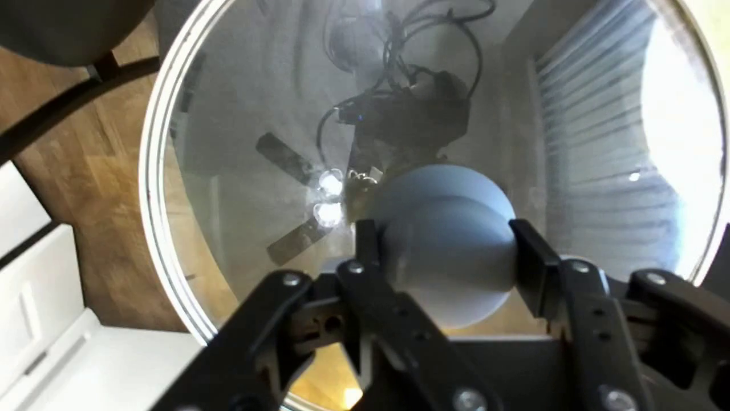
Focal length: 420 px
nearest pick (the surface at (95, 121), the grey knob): grey knob
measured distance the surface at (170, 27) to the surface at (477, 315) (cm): 32
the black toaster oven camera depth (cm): no black toaster oven in view
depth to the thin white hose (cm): no thin white hose in this image
